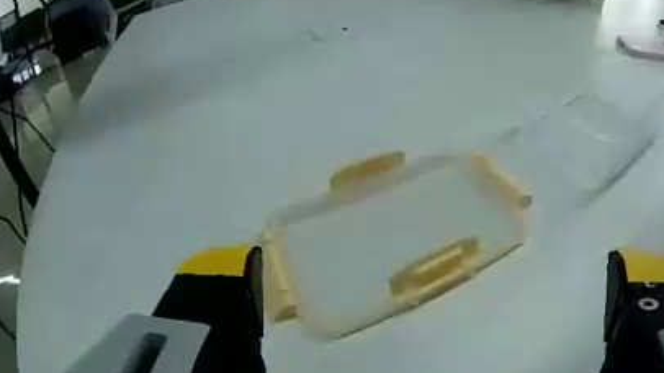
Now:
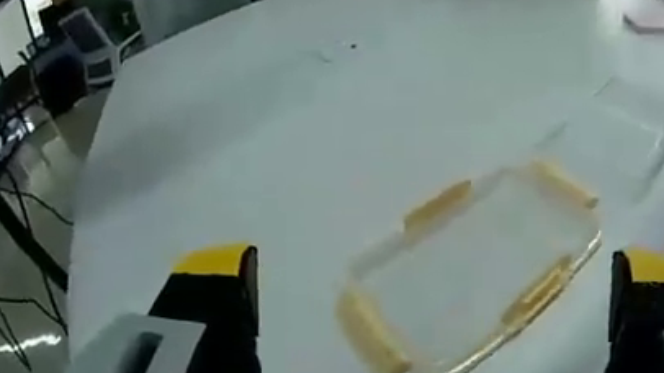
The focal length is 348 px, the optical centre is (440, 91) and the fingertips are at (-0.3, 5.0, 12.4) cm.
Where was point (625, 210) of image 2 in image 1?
[561, 213]
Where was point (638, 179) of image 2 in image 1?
[585, 187]
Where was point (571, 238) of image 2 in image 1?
[492, 228]
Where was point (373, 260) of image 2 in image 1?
[295, 214]
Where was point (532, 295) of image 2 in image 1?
[424, 268]
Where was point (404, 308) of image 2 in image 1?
[310, 260]
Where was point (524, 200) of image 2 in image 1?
[456, 186]
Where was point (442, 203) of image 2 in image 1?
[366, 170]
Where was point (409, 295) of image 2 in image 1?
[318, 249]
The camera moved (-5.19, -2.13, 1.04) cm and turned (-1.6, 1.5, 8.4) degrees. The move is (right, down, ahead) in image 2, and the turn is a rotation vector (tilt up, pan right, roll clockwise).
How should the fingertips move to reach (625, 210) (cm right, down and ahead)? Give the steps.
Same point in image 1: (561, 213)
Lens distortion: too large to triangulate
Depth by eye ≈ 24.6 cm
Right of the camera ≈ 15.4 cm
Down from the camera ≈ 9.8 cm
Offset = (right, down, depth) - fingertips = (15.4, 9.8, 24.6) - (-0.3, 5.0, 12.4) = (15.7, 4.8, 12.2) cm
If I closed now, would that point be between the fingertips? no
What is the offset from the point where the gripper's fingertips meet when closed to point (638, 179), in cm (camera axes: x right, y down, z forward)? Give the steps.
Same point in image 1: (585, 187)
Lens distortion: too large to triangulate
Depth by eye ≈ 27.2 cm
Right of the camera ≈ 18.1 cm
Down from the camera ≈ 7.9 cm
Offset = (right, down, depth) - fingertips = (18.1, 7.9, 27.2) - (-0.3, 5.0, 12.4) = (18.4, 2.9, 14.8) cm
If I closed now, would that point be between the fingertips? no
